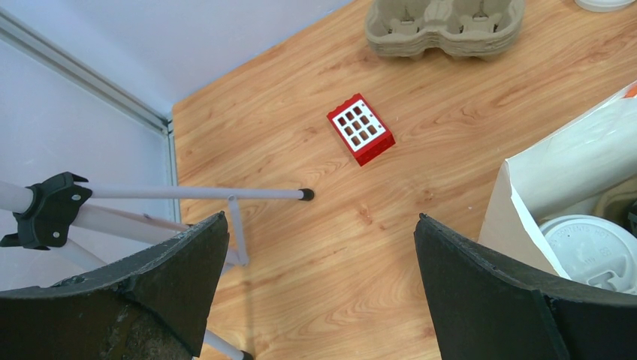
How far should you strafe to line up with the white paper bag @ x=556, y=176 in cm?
Looks like 16.7 cm right.
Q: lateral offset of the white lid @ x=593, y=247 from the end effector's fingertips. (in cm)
Maybe 22.0 cm right.
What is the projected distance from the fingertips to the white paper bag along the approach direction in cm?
Around 6.8 cm to go.
